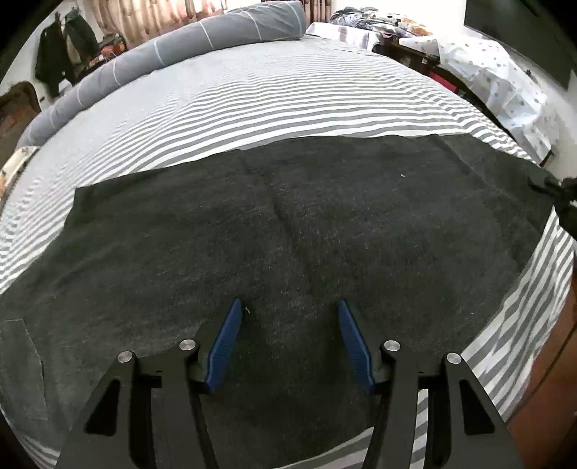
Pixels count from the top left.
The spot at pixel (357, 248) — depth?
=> 13.1 cm
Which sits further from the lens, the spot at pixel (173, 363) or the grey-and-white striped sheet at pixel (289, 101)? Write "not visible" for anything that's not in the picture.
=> The grey-and-white striped sheet at pixel (289, 101)
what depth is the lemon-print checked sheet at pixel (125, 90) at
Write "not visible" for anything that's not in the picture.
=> not visible
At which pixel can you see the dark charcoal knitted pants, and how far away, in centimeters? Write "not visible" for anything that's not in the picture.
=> (289, 224), 14.0 cm
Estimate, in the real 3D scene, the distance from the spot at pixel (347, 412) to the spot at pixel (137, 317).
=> 13.1 cm
